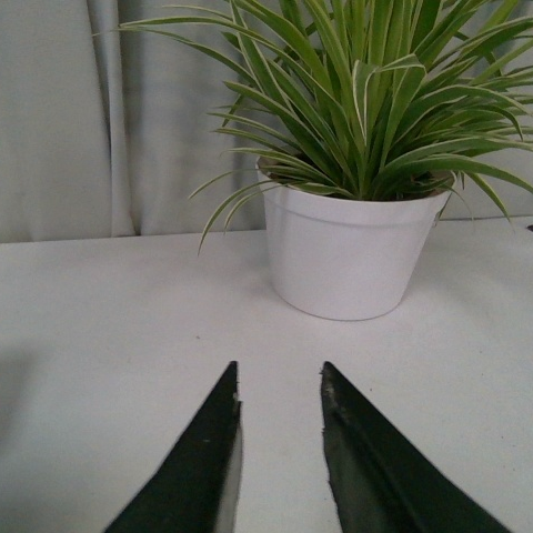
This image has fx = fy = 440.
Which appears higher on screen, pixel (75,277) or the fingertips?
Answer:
Pixel (75,277)
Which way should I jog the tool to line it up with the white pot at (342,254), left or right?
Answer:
Right
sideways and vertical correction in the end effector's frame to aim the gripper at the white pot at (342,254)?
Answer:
0.085 m right, 0.109 m down
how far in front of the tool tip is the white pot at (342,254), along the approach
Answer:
About 0.263 m
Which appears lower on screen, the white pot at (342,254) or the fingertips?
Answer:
The fingertips
